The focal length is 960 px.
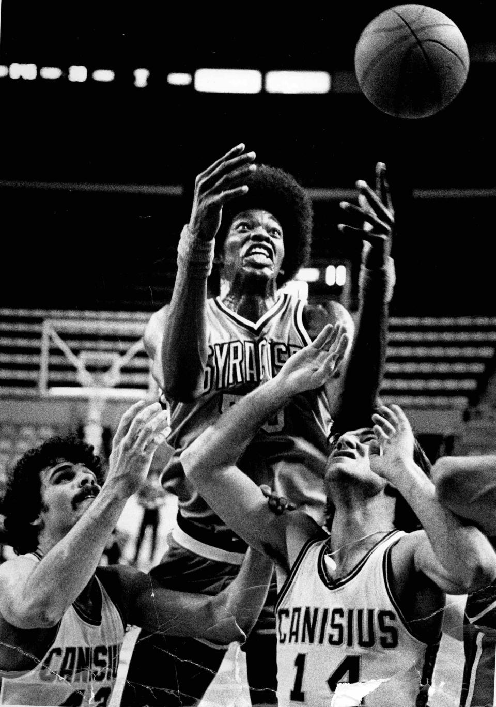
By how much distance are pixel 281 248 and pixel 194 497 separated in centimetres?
95

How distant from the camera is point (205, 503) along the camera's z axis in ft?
11.1

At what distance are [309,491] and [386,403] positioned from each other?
42 cm

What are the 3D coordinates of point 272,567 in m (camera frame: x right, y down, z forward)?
(0.08, 0.73, 3.31)

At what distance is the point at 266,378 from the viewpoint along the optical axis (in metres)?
3.45

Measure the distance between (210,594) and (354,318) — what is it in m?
1.09

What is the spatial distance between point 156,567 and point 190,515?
0.22 m

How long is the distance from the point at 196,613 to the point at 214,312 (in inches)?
42.0

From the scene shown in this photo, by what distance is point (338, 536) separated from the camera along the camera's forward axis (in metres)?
3.18

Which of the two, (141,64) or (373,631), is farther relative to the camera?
(141,64)

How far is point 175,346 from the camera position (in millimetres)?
3395

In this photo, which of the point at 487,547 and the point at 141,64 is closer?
the point at 487,547

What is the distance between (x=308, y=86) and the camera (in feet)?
12.3

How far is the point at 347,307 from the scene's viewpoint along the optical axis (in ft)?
11.3

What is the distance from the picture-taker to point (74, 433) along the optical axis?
3561 millimetres

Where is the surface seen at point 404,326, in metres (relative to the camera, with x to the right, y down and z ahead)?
(0.57, -0.10, 3.50)

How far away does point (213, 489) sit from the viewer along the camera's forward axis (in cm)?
326

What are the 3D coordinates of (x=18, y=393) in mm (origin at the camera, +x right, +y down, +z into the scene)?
(-886, 152, 3715)

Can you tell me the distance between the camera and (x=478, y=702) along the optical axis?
3.28 m

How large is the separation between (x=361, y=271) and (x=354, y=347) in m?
0.27
